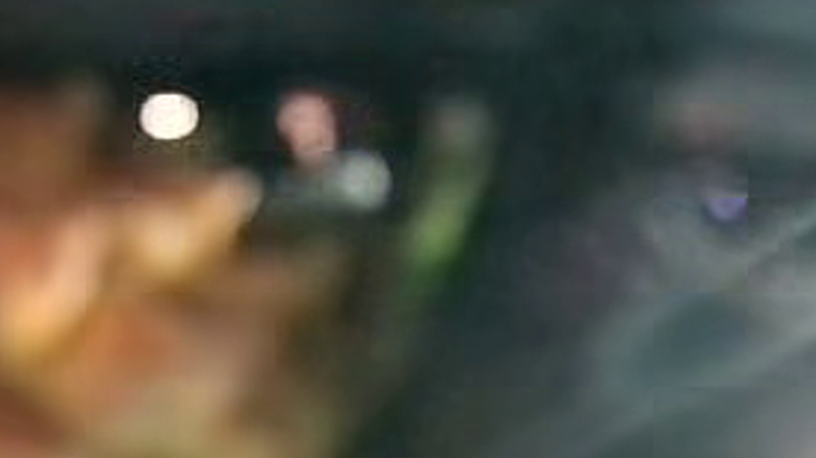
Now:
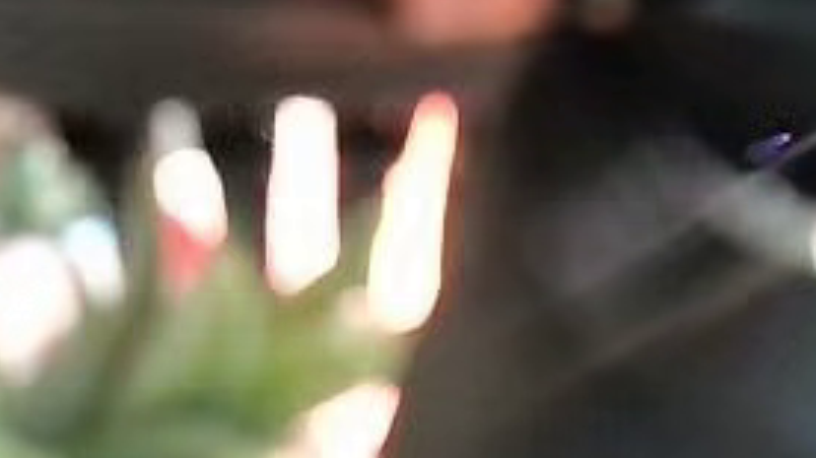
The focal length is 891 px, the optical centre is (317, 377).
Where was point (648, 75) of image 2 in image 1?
moved
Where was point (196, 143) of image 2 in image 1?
hidden
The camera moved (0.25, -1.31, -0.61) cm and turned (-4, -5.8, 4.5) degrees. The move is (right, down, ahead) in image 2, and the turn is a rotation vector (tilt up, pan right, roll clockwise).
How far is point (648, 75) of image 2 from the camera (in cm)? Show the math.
In image 1: it moved, so can't triangulate
Depth by eye ≈ 5.4 cm
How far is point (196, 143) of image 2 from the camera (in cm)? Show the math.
In image 1: hidden, so can't triangulate
Depth by eye ≈ 16.4 cm
